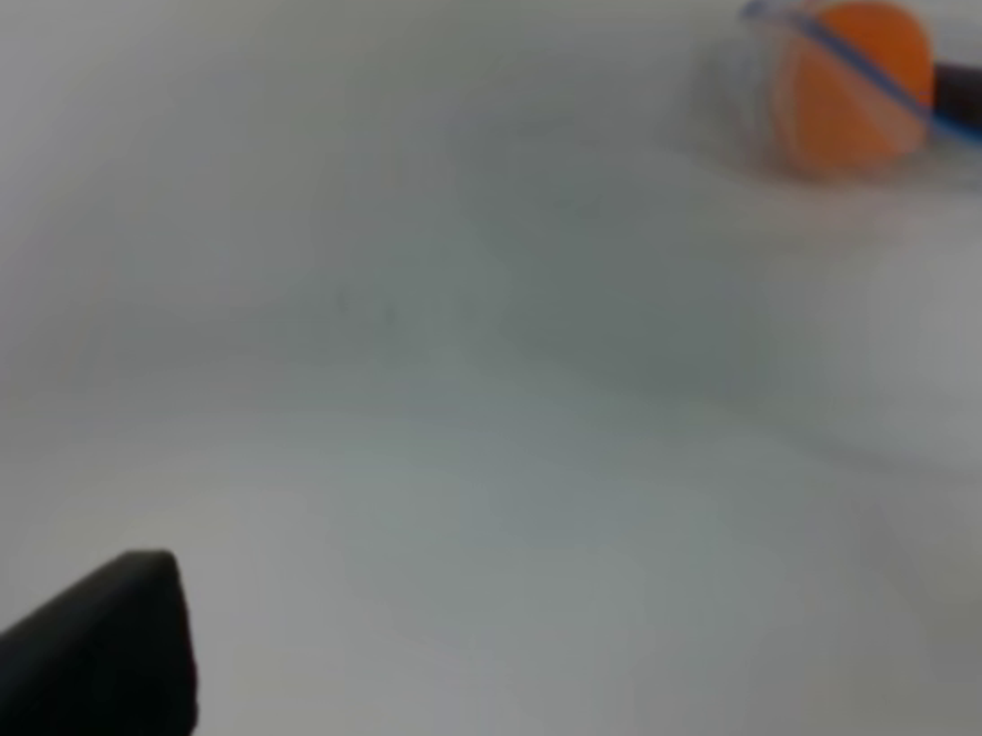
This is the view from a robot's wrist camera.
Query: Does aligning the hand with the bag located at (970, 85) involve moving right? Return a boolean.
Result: true
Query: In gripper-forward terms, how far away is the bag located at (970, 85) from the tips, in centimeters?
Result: 40.7
